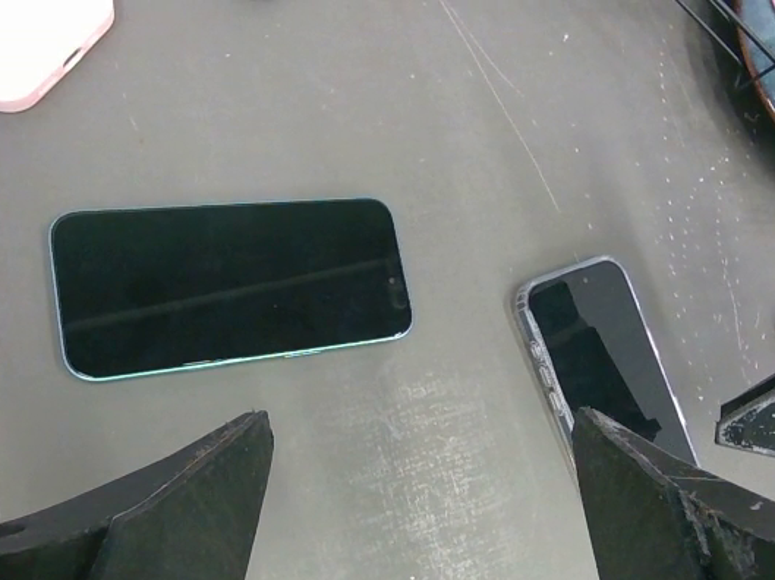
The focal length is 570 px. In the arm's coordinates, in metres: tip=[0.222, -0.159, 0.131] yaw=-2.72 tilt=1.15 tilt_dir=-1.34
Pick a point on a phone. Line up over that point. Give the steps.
Phone: at (172, 289)
Spot straight below the gripper: (322, 454)
Offset right in the picture ≈ -0.068 m
Offset up in the picture ≈ 0.066 m
Picture right, in the arm's axes = (cos(yaw), sin(yaw)) = (cos(-2.72), sin(-2.72)) = (-0.912, -0.409)
Picture up, in the arm's axes = (-sin(yaw), cos(yaw)) = (0.409, -0.912)
Move = offset right * picture right + offset up * picture up = -0.068 * (-0.912, -0.409) + 0.066 * (0.409, -0.912) = (0.089, -0.032) m
New position = tip + move = (0.222, -0.159) + (0.089, -0.032) = (0.311, -0.191) m
Length of the move = sqrt(0.089^2 + (-0.032)^2) = 0.095 m
Lined up before the move (within 0.02 m)? 0.095 >= 0.02, so no
